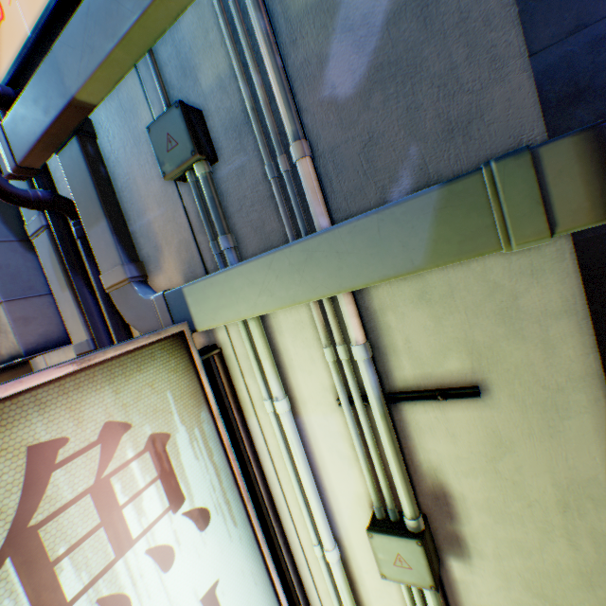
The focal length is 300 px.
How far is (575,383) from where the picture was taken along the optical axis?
48.1 inches

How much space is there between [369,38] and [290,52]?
387 mm

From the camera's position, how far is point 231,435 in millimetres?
2180

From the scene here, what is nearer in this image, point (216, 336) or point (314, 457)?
point (314, 457)

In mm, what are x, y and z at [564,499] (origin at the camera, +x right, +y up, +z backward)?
(1151, -864, -1332)

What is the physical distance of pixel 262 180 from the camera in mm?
1661

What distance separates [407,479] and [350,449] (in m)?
0.35

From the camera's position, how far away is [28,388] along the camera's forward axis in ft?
3.71

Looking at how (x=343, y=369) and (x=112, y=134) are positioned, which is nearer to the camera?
(x=343, y=369)

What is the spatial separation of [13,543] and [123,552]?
0.41 meters

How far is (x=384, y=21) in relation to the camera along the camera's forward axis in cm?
124

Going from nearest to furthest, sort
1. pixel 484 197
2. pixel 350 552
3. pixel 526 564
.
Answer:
1. pixel 484 197
2. pixel 526 564
3. pixel 350 552

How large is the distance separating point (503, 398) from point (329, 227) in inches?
42.7

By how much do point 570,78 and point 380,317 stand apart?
3.29 meters

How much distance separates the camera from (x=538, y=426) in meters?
1.32

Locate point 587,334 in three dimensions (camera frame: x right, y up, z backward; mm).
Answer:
(1099, -122, -1170)

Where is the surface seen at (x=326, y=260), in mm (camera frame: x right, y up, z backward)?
(104, 190, -1363)

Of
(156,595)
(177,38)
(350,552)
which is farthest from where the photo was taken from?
(350,552)

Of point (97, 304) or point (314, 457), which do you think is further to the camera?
point (97, 304)

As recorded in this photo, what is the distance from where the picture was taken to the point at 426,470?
1600 millimetres

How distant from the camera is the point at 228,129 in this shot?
66.4 inches

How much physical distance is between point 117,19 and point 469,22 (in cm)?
151

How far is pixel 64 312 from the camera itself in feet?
8.79
